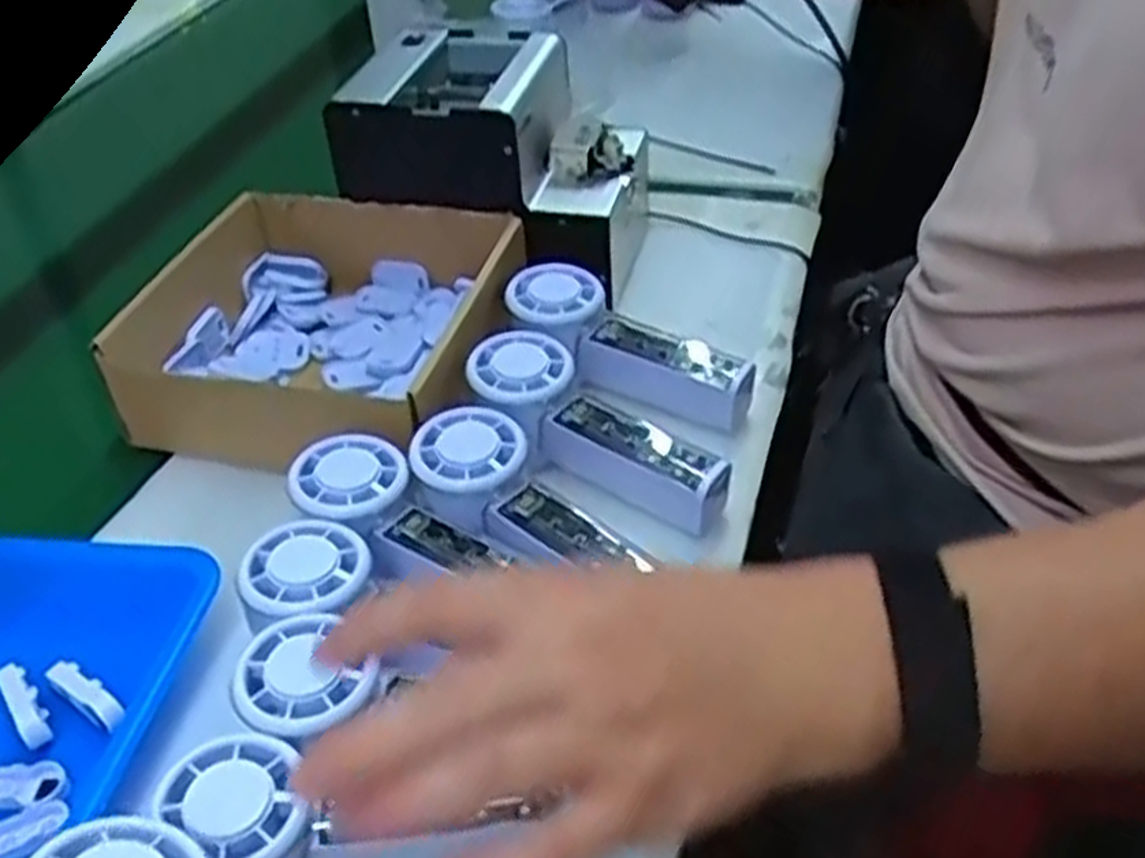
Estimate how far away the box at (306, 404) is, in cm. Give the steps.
Opposite edges: (91, 345), (464, 381)
Physical size ≈ 22.9 cm
Apparent size = √((464 - 91)² + (381 - 345)²) = 375 px
Focal length ≈ 1060 px
Distance from the camera = focal length · physical size / apparent size = 1060 · 22.9 / 375 = 64.7 cm
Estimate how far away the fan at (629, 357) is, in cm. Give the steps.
Opposite edges: (508, 283), (746, 417)
Physical size ≈ 16.2 cm
Apparent size = √((746 - 508)² + (417 - 283)²) = 273 px
Distance from the camera = focal length · physical size / apparent size = 1060 · 16.2 / 273 = 62.9 cm
